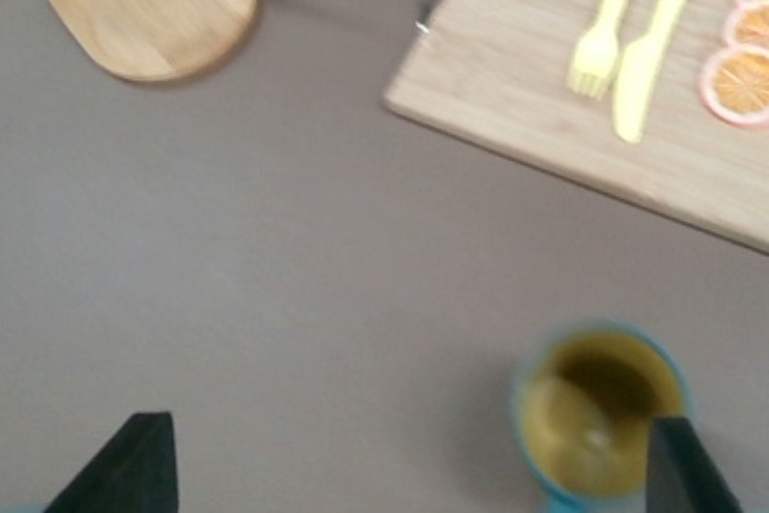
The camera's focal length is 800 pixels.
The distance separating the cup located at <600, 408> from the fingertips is 0.28 m.
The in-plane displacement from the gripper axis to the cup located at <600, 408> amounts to 0.08 m right and 0.09 m down.
